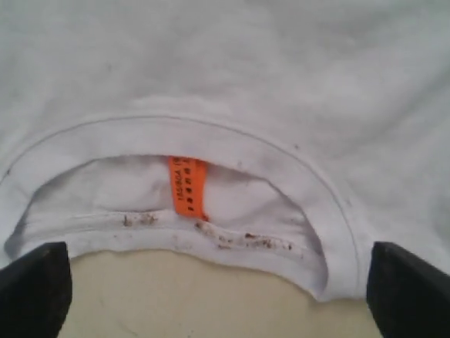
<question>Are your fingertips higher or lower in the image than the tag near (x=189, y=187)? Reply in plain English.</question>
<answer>In the image, the fingertips appear lower than the tag near (x=189, y=187).</answer>
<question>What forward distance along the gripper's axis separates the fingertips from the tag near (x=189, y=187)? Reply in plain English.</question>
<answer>Projected onto the approach axis, the distance from the fingertips to the tag near (x=189, y=187) comes to 70 mm.</answer>
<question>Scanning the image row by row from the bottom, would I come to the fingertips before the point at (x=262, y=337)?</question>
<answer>No.</answer>
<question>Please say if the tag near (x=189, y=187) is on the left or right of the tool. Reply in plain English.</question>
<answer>From the hand's current position, the tag near (x=189, y=187) is to the left.</answer>
